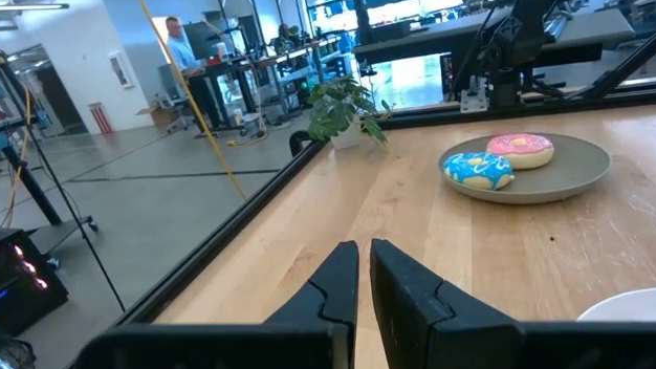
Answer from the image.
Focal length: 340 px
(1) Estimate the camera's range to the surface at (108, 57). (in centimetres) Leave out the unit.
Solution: 497.2
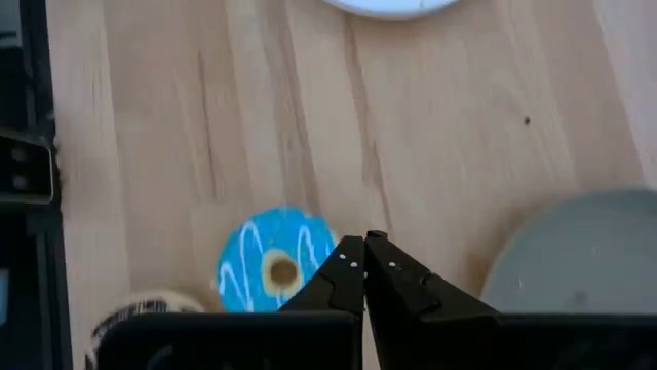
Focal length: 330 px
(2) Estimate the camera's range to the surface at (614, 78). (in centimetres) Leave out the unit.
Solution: 25.0
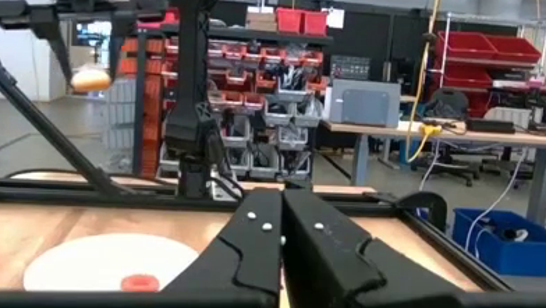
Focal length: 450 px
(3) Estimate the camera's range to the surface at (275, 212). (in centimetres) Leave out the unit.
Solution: 8.8
